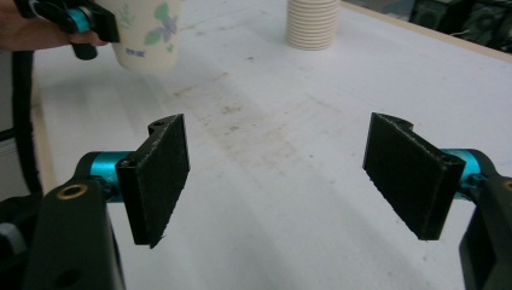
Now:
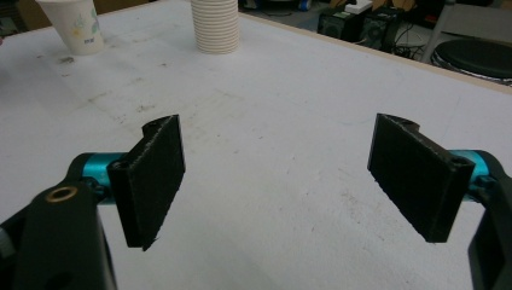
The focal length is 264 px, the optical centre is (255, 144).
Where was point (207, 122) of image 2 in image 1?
[298, 137]
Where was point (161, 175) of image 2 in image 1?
on the gripper
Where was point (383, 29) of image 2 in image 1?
[498, 18]
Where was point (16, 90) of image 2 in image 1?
[112, 75]
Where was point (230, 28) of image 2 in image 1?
[329, 21]
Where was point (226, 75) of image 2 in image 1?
[319, 78]
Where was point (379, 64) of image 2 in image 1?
out of view
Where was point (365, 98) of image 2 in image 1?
[504, 128]
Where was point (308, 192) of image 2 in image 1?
[426, 256]
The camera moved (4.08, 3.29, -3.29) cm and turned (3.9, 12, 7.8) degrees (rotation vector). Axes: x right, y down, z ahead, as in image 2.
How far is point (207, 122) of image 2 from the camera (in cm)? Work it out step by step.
Match in image 1: (298, 137)
Lens distortion: small
Corrected for the turn = (298, 137) rotated by (-3.9, -12, -7.8) degrees = (242, 153)
Parallax in x = 242 − 207 = 35 px
Pixels from centre = 242 − 255 = -13 px
Depth = (focal length × move right − pixels from centre × move ahead) ÷ parallax = (264 × 4.08 − (-13) × (-3.29)) ÷ 35 = (1077.12 − 42.77) ÷ 35 = 1034.35 ÷ 35 = 29.6 cm
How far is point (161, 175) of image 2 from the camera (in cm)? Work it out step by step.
Match in image 1: it moves with the camera, so can't triangulate
Depth ≈ 9.0 cm
